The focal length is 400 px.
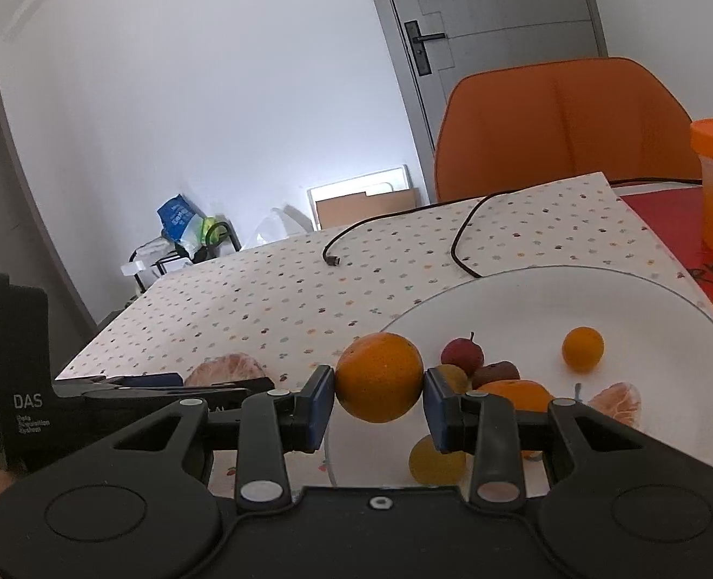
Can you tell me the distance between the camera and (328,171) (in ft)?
5.686

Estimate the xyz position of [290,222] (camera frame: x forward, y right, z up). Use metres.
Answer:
(1.734, -0.291, 0.291)

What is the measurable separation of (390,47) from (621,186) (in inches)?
51.03

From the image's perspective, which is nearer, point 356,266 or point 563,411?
point 563,411

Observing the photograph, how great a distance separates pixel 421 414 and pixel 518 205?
0.304 m

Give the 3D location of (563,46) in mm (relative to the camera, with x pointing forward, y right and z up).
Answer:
(1222, 800, 960)

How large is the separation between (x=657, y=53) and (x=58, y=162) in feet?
10.097

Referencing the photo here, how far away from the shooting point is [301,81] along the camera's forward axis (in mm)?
1546

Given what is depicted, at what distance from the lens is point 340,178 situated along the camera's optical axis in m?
1.736

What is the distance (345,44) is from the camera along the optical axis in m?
1.430

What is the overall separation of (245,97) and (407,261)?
1.586m

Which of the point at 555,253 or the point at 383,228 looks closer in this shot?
the point at 555,253

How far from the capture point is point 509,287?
0.246 metres

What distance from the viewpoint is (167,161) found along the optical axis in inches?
73.29

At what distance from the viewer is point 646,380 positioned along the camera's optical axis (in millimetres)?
169

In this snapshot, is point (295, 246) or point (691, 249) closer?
point (691, 249)

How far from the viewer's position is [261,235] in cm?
171.2

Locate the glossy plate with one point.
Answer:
(656, 311)
